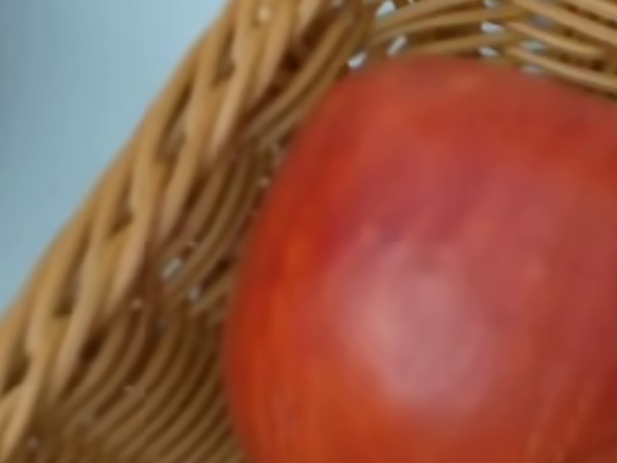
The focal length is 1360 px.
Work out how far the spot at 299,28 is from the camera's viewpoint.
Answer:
Estimated at 20.0 centimeters.
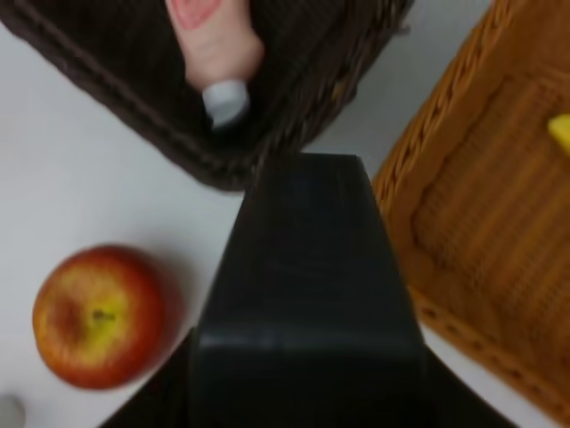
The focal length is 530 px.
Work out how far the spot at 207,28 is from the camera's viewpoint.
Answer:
Estimated at 31.5 centimeters.
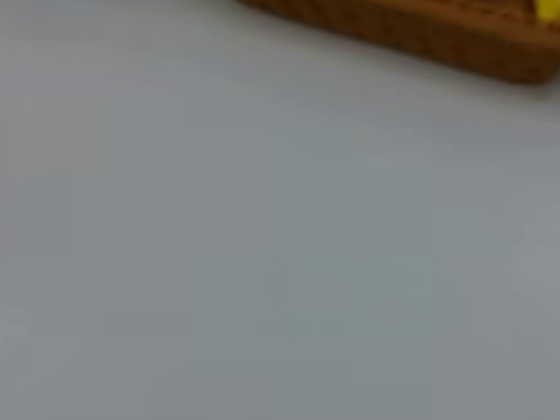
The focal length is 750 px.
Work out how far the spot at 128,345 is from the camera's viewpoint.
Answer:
Estimated at 39.5 centimeters.
